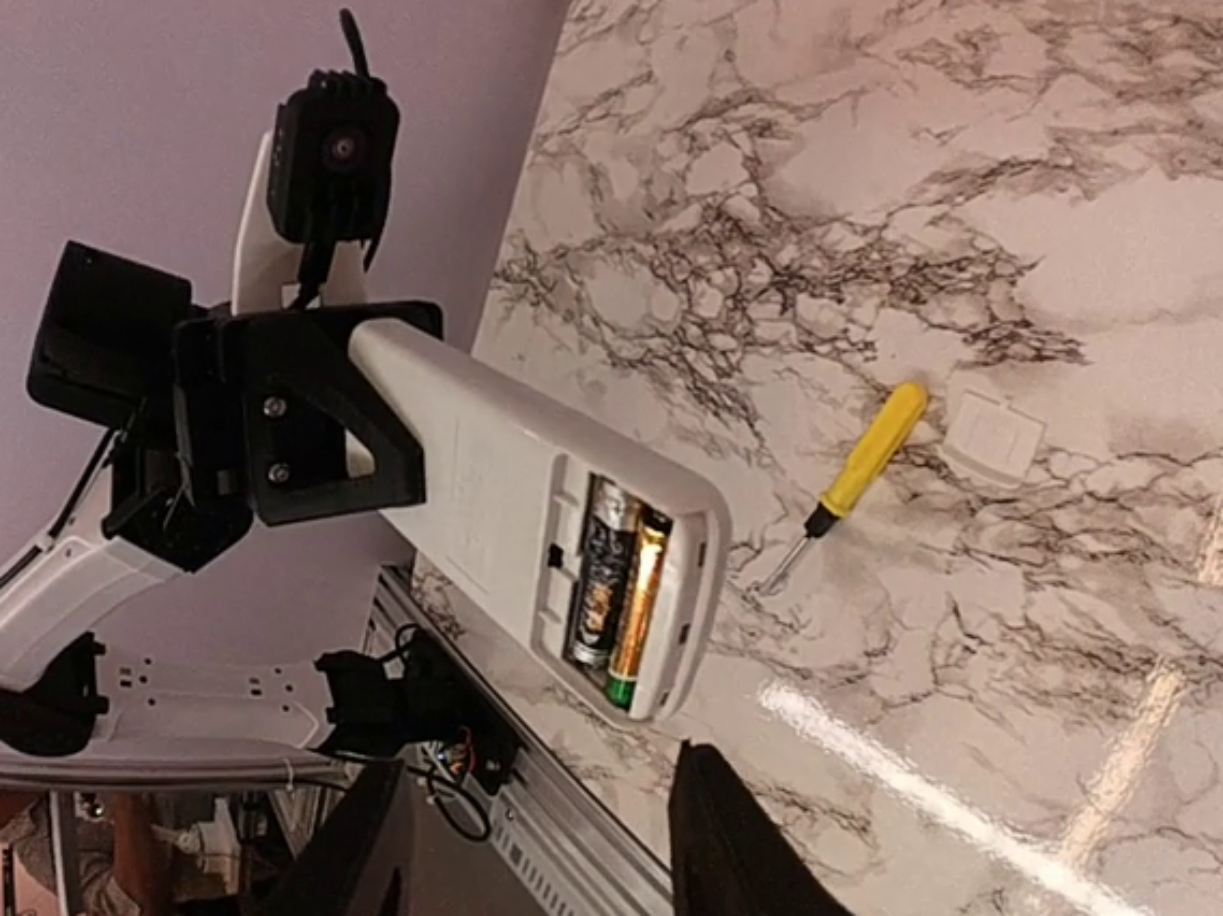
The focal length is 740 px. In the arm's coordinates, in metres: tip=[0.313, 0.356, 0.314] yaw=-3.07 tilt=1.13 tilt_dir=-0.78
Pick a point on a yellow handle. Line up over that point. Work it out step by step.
Yellow handle: at (908, 405)
Spot straight below the gripper: (1073, 630)
Gap right in the image ≈ -0.070 m
Gap up in the image ≈ 0.121 m
Image right, in the arm's axes = (cos(yaw), sin(yaw)) = (cos(-3.07), sin(-3.07)) = (-0.997, -0.072)
Image up, in the arm's axes = (-sin(yaw), cos(yaw)) = (0.072, -0.997)
Move = gap right * image right + gap up * image up = -0.070 * (-0.997, -0.072) + 0.121 * (0.072, -0.997) = (0.079, -0.116) m
Goal = tip + move = (0.313, 0.356) + (0.079, -0.116) = (0.392, 0.240) m
Length of the move = sqrt(0.079^2 + (-0.116)^2) = 0.140 m
Already lined up (within 0.02 m)? 0.140 >= 0.02, so no
